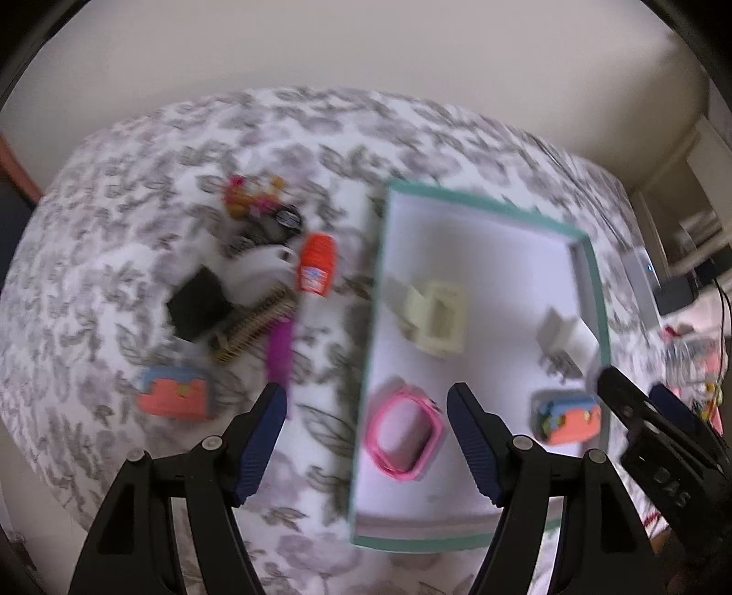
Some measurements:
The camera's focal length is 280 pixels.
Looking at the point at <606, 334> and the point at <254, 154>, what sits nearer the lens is the point at <606, 334>.
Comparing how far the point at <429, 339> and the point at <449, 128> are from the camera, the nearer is the point at <429, 339>.
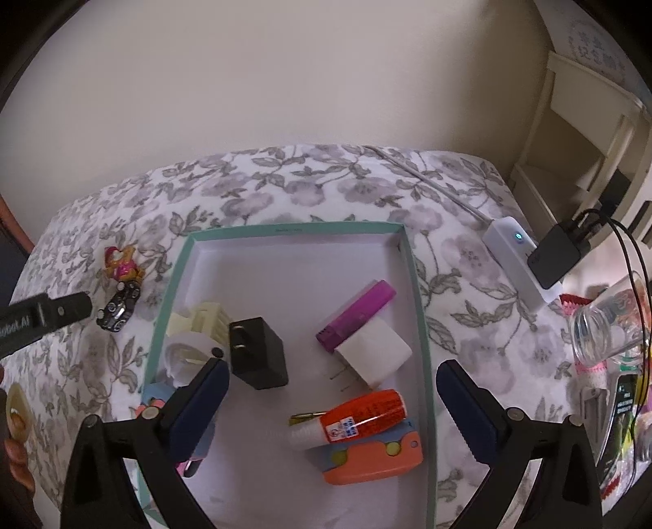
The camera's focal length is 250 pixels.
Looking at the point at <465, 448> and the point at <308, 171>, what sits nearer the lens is the point at <465, 448>.
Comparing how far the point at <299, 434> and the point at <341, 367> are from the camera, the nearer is the point at <299, 434>.
